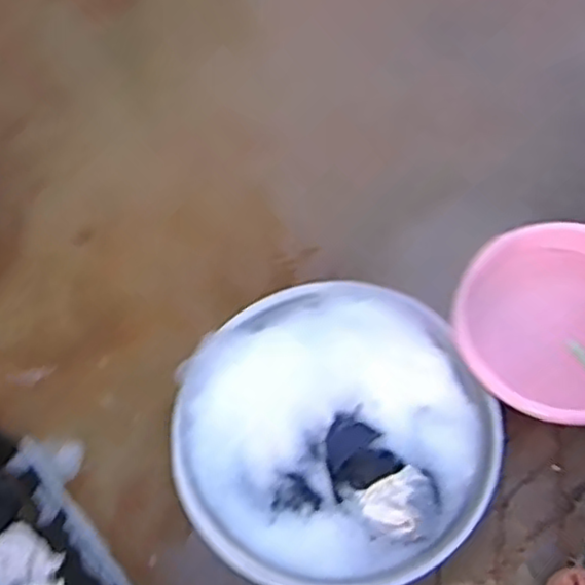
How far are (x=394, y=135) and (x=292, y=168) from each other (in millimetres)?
326

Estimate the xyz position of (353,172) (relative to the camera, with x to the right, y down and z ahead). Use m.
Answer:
(0.173, -0.340, 2.099)

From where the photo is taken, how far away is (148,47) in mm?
2045

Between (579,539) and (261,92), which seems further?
(261,92)

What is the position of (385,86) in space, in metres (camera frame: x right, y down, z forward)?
(0.243, -0.536, 1.943)

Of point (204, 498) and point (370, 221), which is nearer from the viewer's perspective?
point (204, 498)

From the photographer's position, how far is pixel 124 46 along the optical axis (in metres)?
2.034

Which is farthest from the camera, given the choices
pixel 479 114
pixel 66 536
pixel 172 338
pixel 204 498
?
pixel 479 114

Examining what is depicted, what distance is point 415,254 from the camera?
6.876 ft

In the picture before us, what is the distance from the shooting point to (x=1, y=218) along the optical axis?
1.698 m

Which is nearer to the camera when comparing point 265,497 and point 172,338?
point 265,497

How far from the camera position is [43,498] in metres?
1.414

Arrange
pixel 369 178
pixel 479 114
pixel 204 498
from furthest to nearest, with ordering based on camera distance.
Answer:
pixel 369 178, pixel 479 114, pixel 204 498

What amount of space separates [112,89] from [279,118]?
0.458 metres

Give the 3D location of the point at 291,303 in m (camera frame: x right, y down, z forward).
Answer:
(-0.001, 0.022, 1.388)

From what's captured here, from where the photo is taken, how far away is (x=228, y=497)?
1.255 meters

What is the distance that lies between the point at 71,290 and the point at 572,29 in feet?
4.531

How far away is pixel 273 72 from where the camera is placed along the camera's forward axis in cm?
205.3

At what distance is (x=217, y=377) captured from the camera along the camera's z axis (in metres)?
1.338

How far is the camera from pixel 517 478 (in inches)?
54.61

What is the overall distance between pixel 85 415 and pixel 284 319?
1.609 feet

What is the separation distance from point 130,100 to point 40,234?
22.05 inches

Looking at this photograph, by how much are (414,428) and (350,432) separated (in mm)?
118
